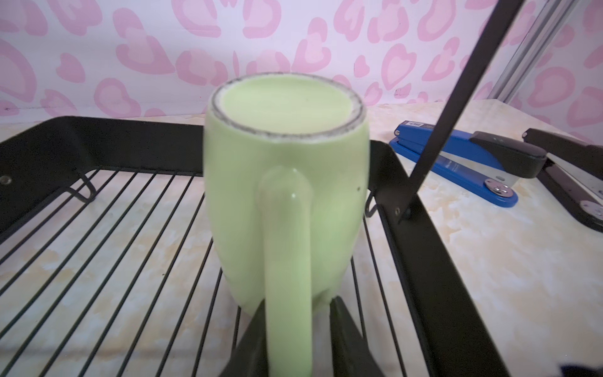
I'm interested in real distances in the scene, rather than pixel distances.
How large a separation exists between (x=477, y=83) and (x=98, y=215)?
28.7cm

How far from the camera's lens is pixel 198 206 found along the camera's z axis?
0.664ft

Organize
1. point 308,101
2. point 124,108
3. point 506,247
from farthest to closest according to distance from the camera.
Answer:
1. point 124,108
2. point 506,247
3. point 308,101

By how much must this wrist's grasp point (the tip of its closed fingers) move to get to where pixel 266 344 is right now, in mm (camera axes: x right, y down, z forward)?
(-9, -6, -29)

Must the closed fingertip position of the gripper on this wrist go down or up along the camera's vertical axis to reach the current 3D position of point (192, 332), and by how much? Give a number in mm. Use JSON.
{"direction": "down", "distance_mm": 35}

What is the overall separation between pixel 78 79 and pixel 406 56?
1.791ft

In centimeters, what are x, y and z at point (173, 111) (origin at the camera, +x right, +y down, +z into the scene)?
(-21.9, -12.7, 36.5)

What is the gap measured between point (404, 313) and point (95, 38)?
18.39 inches

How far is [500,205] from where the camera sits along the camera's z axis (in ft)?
0.77

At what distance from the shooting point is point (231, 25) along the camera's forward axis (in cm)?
31.3

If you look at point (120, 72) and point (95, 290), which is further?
point (120, 72)

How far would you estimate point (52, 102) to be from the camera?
1.037 feet

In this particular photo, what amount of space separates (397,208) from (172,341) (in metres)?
0.17

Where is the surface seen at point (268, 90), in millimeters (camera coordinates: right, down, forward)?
(-13, -38, 86)

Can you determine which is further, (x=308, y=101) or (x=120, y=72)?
(x=120, y=72)

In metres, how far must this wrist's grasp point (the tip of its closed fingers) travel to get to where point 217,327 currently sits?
0.08

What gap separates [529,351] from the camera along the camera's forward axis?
141mm

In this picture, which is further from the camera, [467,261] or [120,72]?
[120,72]

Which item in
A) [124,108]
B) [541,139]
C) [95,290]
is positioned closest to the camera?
[95,290]

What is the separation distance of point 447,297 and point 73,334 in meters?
0.22

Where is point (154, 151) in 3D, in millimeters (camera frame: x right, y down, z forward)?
(-131, -32, 189)

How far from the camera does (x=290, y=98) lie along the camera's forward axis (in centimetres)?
8.2

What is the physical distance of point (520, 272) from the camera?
18.1cm

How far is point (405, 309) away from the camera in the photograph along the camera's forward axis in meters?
0.15

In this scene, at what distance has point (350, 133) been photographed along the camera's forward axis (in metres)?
0.07

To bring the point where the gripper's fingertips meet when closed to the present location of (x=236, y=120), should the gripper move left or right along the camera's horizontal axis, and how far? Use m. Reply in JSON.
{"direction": "left", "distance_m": 0.019}

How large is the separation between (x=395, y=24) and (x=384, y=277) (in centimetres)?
40.0
